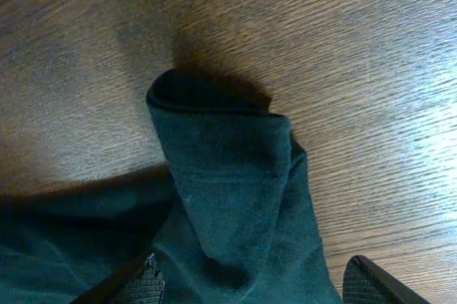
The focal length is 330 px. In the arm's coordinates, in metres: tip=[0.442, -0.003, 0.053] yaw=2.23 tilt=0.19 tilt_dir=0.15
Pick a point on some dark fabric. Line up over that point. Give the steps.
Dark fabric: at (23, 256)
Going straight down, the gripper lands at: (260, 200)
Offset right in the picture ≈ -0.151 m
Offset up in the picture ≈ -0.088 m
Picture right, in the arm's axes = (cos(yaw), sin(yaw)) = (cos(2.23), sin(2.23)) = (-0.612, 0.790)
Picture up, in the arm's axes = (-sin(yaw), cos(yaw)) = (-0.790, -0.612)
Move = offset right · picture right + offset up · picture up = -0.151 · (-0.612, 0.790) + (-0.088) · (-0.790, -0.612) = (0.162, -0.065) m
Goal = tip + move = (0.442, -0.003) + (0.162, -0.065) = (0.604, -0.068) m
Distance to move = √(0.162² + (-0.065)²) = 0.175 m
Lined up already (within 0.02 m)? 0.175 ≥ 0.02, so no
